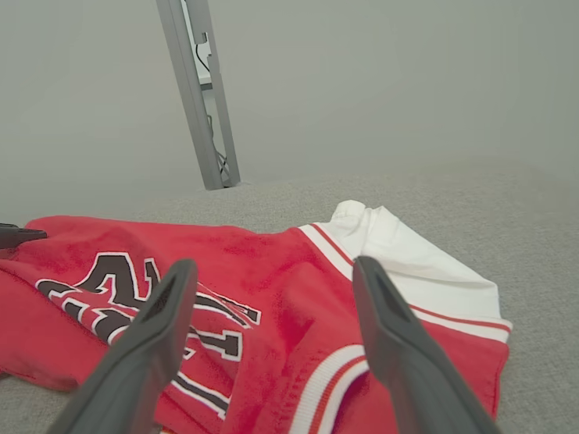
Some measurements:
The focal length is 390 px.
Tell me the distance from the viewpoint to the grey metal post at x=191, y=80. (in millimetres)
Somewhere near 635 millimeters.

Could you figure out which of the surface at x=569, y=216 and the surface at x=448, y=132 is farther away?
The more distant is the surface at x=448, y=132.

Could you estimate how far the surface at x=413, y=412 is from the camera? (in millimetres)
65 millimeters.

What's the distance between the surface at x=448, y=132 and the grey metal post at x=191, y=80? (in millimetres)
Approximately 460 millimeters.

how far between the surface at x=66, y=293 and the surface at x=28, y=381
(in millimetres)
~53 millimeters

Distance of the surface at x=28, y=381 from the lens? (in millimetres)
195 millimeters.

